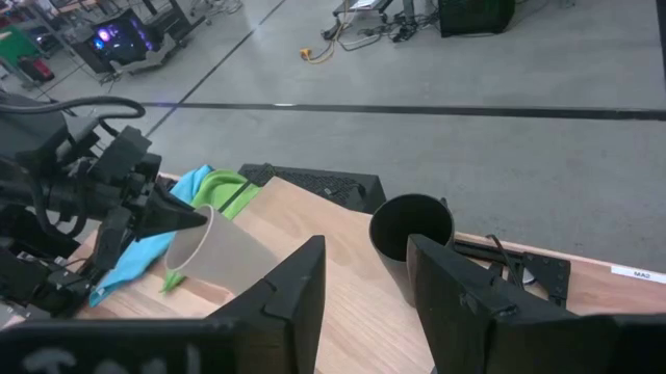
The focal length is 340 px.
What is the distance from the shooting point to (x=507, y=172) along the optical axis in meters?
1.656

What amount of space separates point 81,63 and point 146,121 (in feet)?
10.513

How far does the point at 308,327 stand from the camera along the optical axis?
0.245 ft

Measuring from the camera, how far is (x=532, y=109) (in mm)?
1878

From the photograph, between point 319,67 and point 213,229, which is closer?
point 213,229

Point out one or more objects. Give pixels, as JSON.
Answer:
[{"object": "black cup", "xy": [412, 234]}]

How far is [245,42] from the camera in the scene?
4066 mm

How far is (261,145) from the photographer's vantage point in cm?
253.6

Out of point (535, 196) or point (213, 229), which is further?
point (535, 196)

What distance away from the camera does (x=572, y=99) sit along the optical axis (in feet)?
6.000

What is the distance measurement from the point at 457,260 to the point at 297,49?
145.04 inches

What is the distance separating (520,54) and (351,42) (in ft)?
4.922

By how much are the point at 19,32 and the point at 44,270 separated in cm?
621.9

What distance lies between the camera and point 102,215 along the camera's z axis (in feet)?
1.201

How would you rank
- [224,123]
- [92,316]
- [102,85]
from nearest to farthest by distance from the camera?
[92,316]
[224,123]
[102,85]

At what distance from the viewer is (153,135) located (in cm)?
325.1

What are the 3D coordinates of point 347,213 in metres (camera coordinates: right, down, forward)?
(0.019, 0.036, 0.511)

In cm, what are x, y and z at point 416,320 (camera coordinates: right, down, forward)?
(9.3, 14.8, 38.1)
